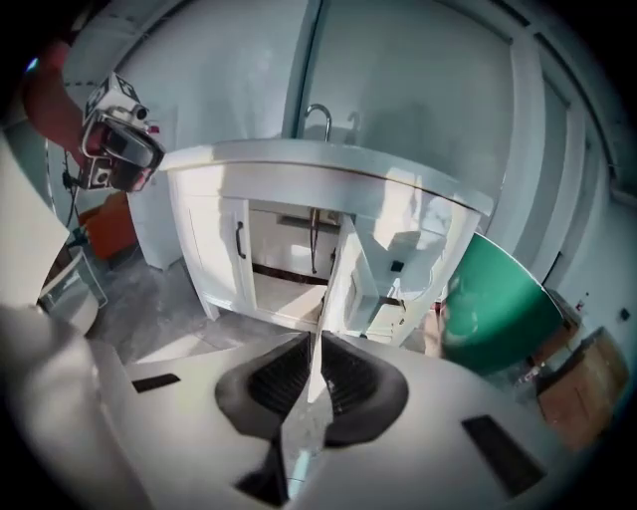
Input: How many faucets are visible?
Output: There is one faucet visible.
Input: Tell me the distance from the viewpoint to the surface at (248, 151). [millimeters]
Output: About 291 mm.
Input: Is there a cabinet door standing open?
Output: Yes, one is open.
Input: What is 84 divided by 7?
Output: 12
Input: Does the black handle seen at (238, 240) fall at a range of less than 300 mm from the camera? Answer yes or no.
Output: No.
Input: I'd like to know which is nearer the camera: the surface at (444, 342) or the surface at (285, 148).
Output: The surface at (285, 148).
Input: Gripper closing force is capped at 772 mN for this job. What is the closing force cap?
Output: 772 mN
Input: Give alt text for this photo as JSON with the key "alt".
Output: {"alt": "Fisheye view of a white sink cabinet with an open door, and a large green curved object to its right"}
